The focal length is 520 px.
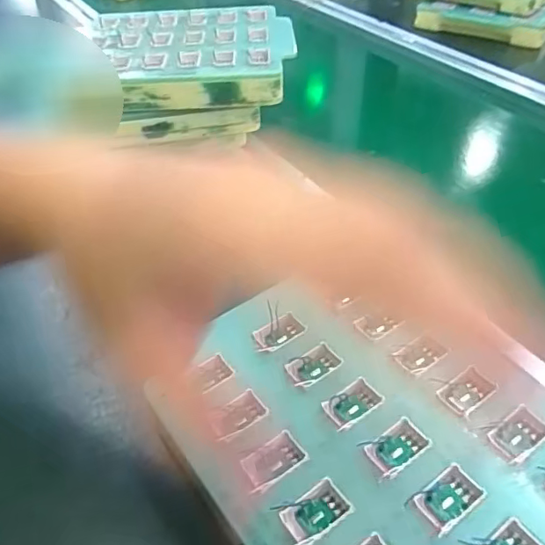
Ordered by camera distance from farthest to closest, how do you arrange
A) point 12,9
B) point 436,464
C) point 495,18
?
point 12,9 > point 495,18 > point 436,464

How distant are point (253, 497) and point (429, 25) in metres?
0.735

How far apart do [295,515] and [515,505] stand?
0.102m

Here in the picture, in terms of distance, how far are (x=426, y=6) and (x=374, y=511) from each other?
732mm

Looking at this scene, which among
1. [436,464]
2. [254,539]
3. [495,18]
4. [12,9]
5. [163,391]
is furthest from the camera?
[12,9]

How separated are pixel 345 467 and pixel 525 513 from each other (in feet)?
0.269

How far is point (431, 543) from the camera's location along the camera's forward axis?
23.9 centimetres

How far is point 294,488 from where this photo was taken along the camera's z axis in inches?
10.05

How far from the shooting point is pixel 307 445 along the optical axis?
273 mm

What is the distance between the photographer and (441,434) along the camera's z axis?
0.277m

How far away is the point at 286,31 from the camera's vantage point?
548mm

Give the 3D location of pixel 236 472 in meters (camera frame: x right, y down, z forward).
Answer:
(-0.018, 0.101, 0.263)

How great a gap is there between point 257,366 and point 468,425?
0.117 metres

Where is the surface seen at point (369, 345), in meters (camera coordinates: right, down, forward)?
(0.059, 0.044, 0.322)

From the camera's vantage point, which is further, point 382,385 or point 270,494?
point 382,385

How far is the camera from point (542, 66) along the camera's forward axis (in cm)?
71.1

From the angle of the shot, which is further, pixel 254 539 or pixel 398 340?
pixel 398 340

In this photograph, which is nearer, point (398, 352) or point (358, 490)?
point (358, 490)

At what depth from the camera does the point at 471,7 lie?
2.411ft

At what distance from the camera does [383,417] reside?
284 mm

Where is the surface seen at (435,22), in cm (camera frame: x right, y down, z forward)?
(23.3, -35.9, 76.3)

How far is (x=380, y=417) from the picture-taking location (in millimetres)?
284

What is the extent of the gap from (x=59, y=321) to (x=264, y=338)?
16.1 cm
